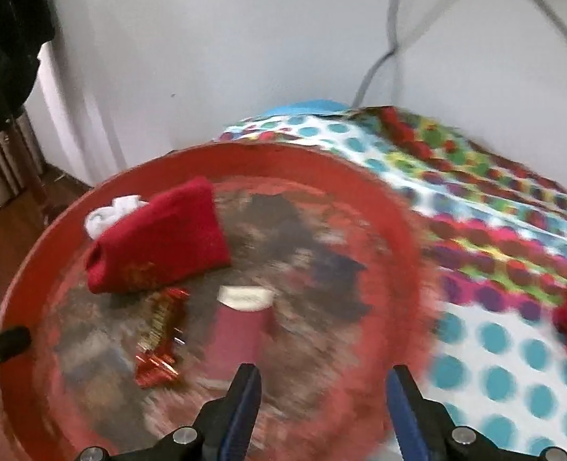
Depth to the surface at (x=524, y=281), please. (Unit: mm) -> Its depth is about 206 millimetres.
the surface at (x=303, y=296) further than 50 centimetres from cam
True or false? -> false
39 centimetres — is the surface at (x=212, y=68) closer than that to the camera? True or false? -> false
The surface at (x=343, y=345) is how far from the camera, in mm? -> Depth: 184 millimetres.
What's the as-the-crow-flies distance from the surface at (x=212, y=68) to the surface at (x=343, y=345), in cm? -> My estimate is 55.2 centimetres.
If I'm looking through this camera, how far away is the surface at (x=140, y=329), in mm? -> That's 207 millimetres.
